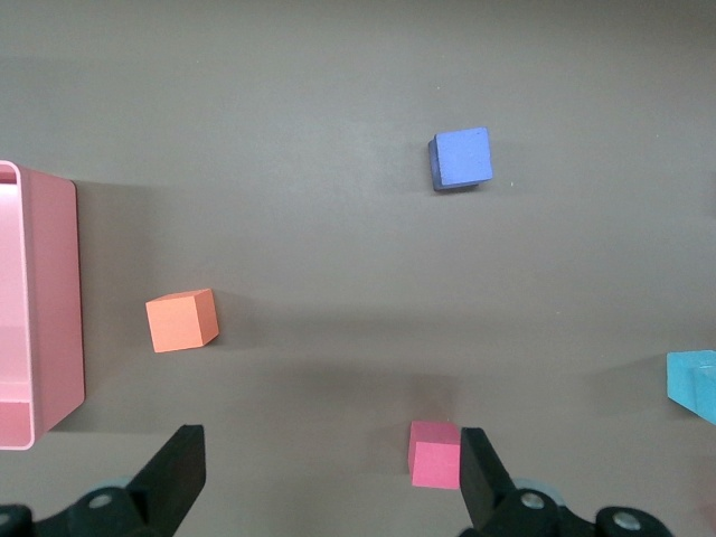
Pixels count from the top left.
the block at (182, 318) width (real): 8.0 centimeters
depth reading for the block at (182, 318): 51.1 centimeters
